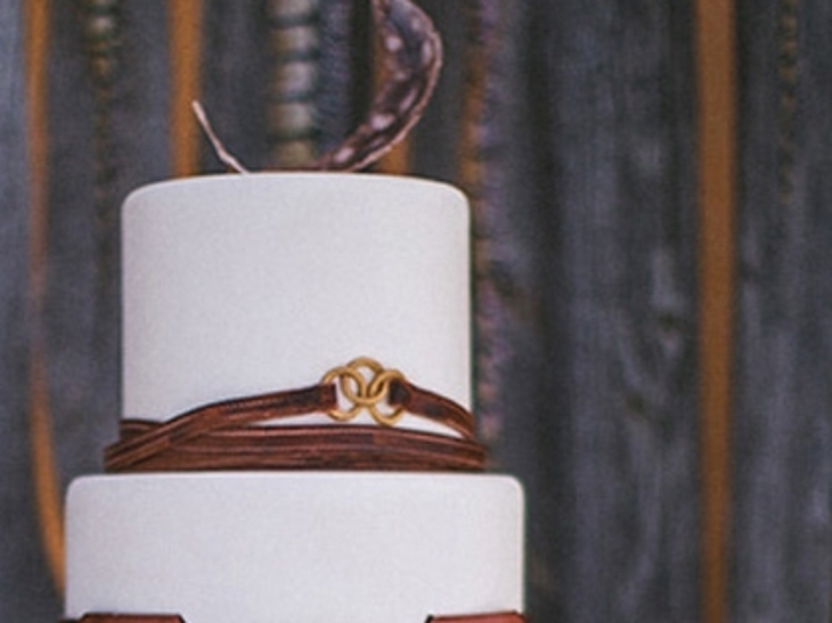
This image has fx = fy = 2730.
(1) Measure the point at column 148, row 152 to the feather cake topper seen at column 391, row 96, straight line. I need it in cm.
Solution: Around 22 cm.
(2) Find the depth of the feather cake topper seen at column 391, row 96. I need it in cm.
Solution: That's 133 cm.
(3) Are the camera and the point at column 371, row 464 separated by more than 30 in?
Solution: yep
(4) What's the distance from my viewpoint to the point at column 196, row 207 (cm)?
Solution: Estimated at 124 cm.
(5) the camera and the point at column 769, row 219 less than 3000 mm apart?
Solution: yep
